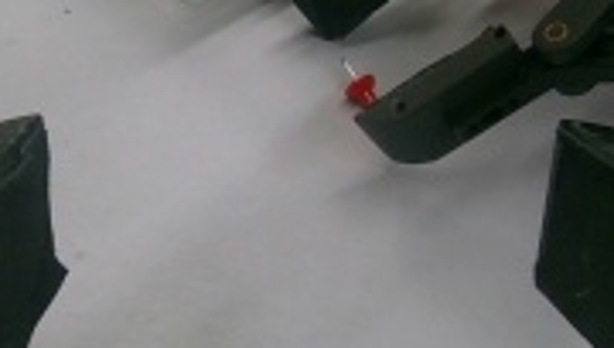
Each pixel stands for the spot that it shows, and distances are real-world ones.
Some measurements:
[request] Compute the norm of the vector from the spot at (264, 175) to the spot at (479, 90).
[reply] approximately 56 mm
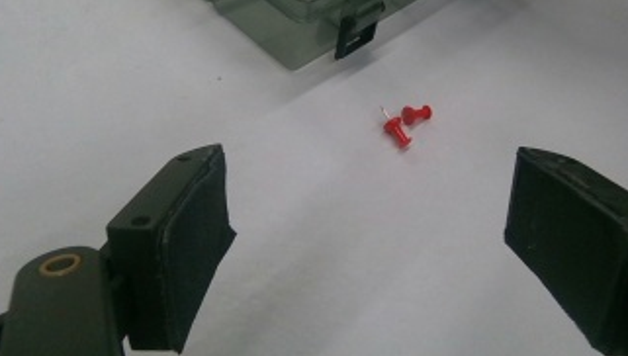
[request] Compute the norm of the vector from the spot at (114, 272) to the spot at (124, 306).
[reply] approximately 6 mm
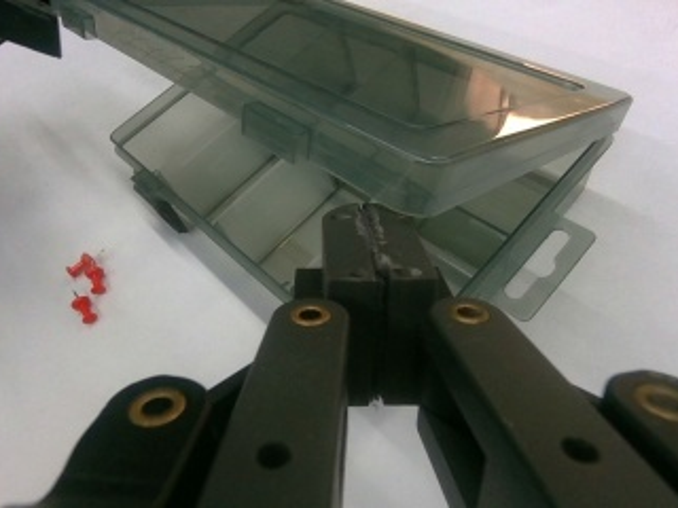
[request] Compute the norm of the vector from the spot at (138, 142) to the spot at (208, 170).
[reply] approximately 47 mm
